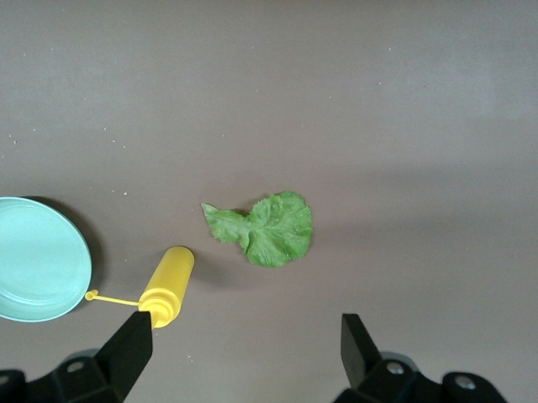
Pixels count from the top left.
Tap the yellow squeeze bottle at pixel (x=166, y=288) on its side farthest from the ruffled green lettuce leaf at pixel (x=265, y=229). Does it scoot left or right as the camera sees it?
Right
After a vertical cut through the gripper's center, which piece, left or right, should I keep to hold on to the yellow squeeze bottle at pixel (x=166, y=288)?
Left
